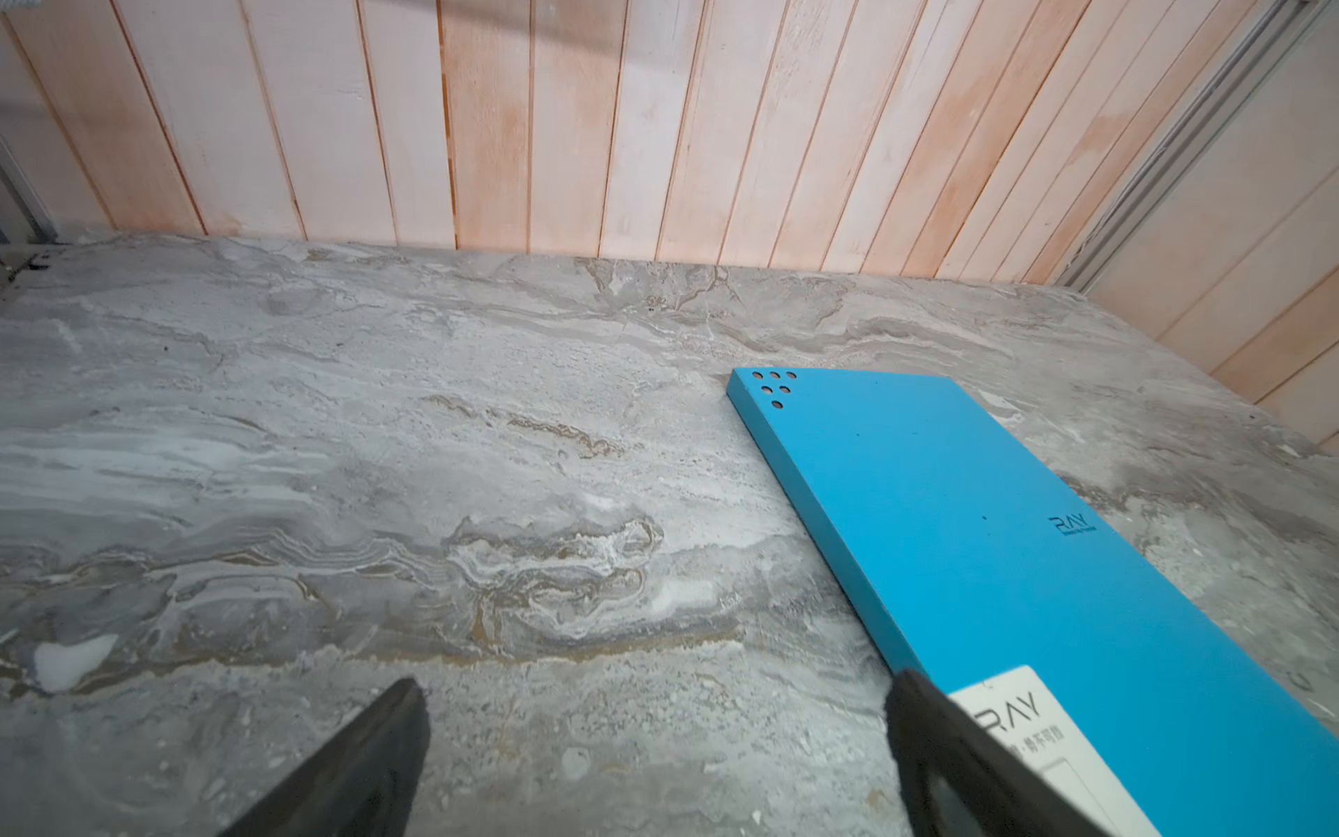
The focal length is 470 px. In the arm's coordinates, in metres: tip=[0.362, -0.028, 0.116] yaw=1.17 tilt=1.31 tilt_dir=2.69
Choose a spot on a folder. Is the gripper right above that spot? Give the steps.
Folder: at (1016, 552)
Spot straight below the gripper: (598, 826)
Error right in the picture ~ 0.236 m
Error up in the picture ~ 0.120 m
Picture right, in the arm's axes = (cos(yaw), sin(yaw)) = (cos(1.17), sin(1.17)) = (0.390, 0.921)
Picture up, in the arm's axes = (-sin(yaw), cos(yaw)) = (-0.921, 0.390)
Move = error right * picture right + error up * picture up = 0.236 * (0.390, 0.921) + 0.120 * (-0.921, 0.390) = (-0.018, 0.264) m
Target = tip + move = (0.362, -0.028) + (-0.018, 0.264) = (0.344, 0.236) m
Length of the move = sqrt((-0.018)**2 + 0.264**2) = 0.265 m
Lined up (within 0.02 m)? 0.265 >= 0.02, so no
